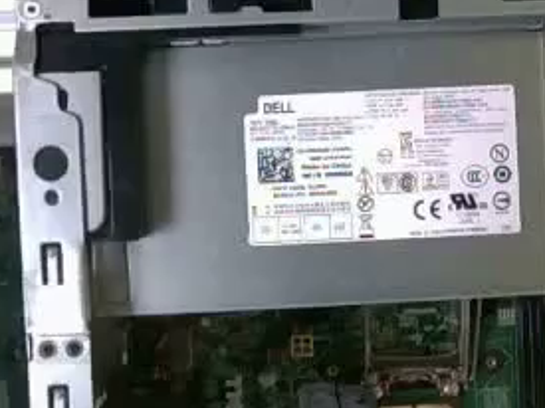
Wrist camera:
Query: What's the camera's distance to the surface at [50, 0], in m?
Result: 0.210 metres
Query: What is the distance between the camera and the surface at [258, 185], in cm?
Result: 22.3 centimetres
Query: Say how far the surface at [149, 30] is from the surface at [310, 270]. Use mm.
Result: 80 millimetres
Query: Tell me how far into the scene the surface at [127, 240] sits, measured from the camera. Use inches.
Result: 8.5 inches
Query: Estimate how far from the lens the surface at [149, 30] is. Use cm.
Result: 21.1 centimetres
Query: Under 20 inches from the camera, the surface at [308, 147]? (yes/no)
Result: Yes
